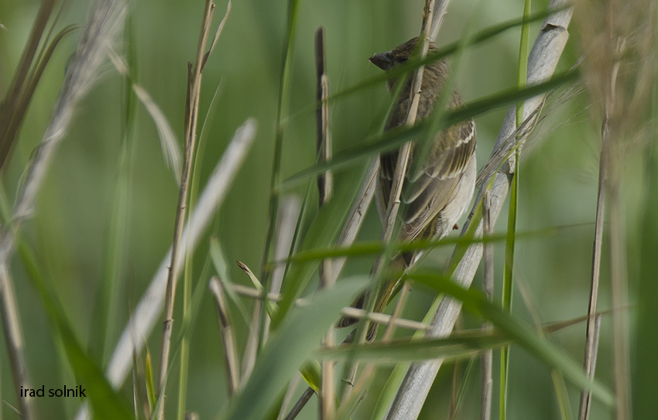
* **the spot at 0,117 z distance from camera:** 37.3 cm
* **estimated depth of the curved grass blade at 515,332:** 30.3 cm
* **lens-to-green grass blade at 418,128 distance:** 34.9 cm
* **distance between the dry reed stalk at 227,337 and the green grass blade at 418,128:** 15.5 cm
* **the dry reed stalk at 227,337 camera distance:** 41.1 cm
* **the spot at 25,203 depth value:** 37.7 cm
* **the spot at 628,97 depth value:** 34.0 cm
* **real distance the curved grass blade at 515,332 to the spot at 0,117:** 26.0 cm
